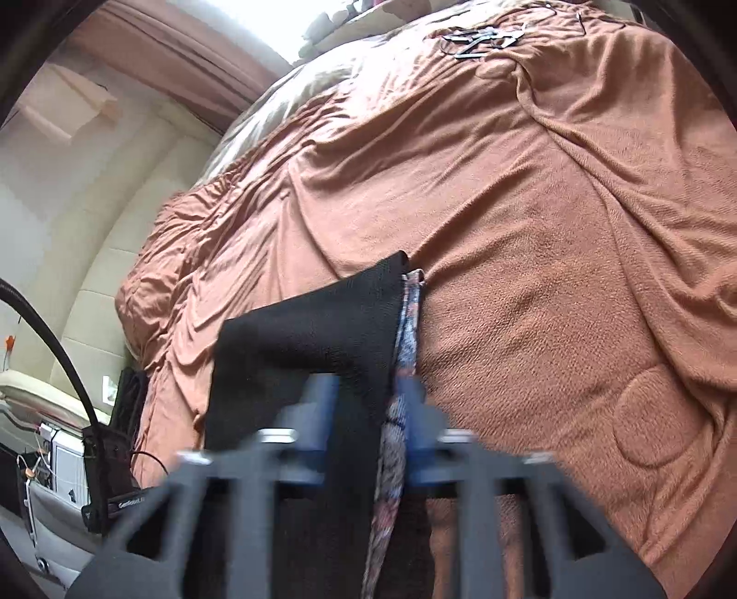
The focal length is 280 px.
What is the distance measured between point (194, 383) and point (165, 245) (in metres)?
0.724

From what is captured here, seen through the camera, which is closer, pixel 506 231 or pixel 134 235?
pixel 506 231

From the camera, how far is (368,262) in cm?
24.0

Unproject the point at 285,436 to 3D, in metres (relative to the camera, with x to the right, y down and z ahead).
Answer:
(-0.025, 0.037, 0.083)

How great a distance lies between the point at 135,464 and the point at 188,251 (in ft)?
2.094

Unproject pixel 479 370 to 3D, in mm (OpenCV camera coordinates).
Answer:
(61, 29, 146)

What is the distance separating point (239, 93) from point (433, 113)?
1.501m

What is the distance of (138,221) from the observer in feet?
3.430

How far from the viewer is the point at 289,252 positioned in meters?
0.345

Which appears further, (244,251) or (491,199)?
(244,251)

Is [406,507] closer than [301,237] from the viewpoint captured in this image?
Yes

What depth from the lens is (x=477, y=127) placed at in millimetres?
213

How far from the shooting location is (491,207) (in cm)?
18.1

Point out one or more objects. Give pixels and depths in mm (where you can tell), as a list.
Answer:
- blanket (552, 230): 144 mm
- padded cream wall (92, 230)
- black pants (313, 332)

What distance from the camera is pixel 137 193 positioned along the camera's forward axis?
41.14 inches

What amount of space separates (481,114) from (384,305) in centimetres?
21.4

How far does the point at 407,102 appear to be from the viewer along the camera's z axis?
0.861 ft

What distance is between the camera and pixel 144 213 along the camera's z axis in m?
1.073
